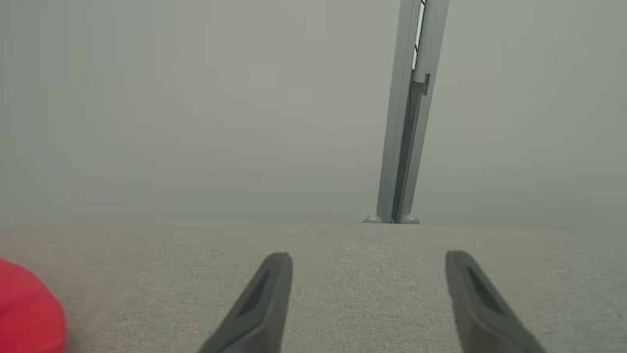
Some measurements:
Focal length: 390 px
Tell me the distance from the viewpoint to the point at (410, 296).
Roughly 29.0 centimetres from the viewpoint.
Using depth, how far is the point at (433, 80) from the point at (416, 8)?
approx 11.1 centimetres
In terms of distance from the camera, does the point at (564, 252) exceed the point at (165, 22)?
No
